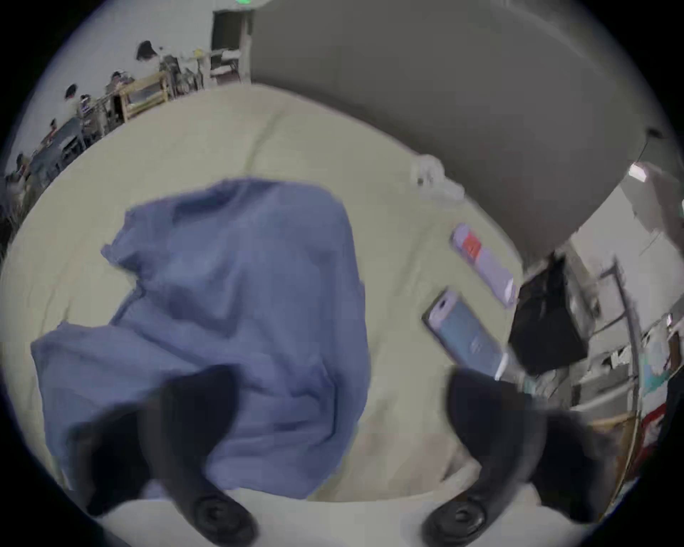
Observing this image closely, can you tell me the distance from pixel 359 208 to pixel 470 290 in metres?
0.218

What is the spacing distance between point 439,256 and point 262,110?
64.4 cm

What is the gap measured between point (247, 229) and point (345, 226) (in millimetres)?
126

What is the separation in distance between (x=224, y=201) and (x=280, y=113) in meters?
0.441

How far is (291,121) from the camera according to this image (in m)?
0.432

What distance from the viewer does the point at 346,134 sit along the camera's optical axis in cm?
44.1

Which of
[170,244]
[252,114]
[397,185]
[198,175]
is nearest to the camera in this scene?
[170,244]

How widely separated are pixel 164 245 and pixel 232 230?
3.89 inches

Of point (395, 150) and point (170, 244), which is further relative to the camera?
point (395, 150)

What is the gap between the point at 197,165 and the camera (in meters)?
0.272

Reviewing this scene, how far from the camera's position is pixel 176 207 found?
21.1 centimetres

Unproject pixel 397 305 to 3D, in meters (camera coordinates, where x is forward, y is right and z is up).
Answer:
(0.244, 0.069, -0.038)

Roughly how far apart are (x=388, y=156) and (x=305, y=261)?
0.358 metres

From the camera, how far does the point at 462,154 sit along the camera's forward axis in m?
0.346

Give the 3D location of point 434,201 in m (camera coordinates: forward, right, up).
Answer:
(0.368, 0.188, 0.150)

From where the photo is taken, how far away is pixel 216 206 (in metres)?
0.235

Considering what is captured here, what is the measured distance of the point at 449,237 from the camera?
323mm

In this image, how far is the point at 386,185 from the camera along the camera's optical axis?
13.84 inches

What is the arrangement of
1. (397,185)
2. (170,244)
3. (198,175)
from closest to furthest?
(170,244) < (198,175) < (397,185)

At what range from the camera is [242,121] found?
1.295 feet

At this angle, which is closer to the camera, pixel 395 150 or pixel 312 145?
pixel 312 145

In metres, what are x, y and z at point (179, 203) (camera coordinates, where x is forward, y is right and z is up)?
(0.213, -0.228, 0.099)

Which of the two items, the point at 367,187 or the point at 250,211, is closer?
the point at 250,211
